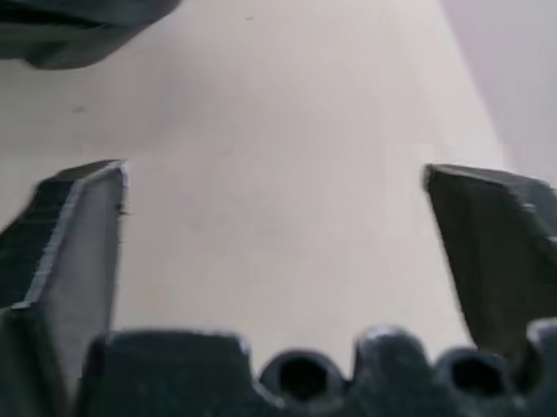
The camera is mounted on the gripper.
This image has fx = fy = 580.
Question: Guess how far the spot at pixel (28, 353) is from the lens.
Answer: 2.6 inches

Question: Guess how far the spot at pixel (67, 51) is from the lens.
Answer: 4.7 inches

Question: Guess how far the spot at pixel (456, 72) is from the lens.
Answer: 11.5 inches

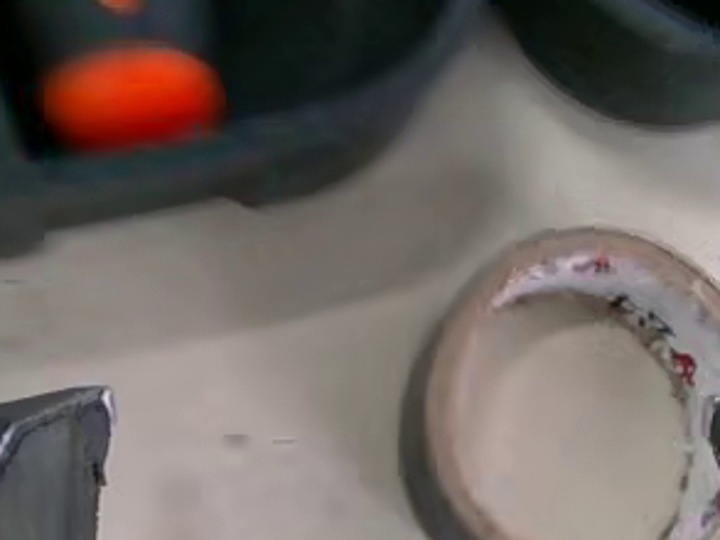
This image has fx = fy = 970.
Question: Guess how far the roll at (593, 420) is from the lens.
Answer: 5.4 inches

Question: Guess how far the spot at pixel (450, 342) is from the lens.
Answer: 5.3 inches

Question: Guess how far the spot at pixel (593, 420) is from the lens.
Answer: 5.4 inches

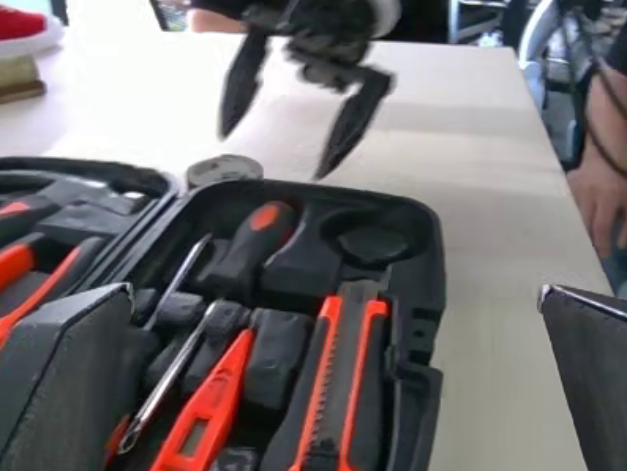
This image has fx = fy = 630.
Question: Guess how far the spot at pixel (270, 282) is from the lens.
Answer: 11.4 inches

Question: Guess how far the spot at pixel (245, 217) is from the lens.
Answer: 14.0 inches

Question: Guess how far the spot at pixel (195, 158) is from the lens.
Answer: 18.4 inches

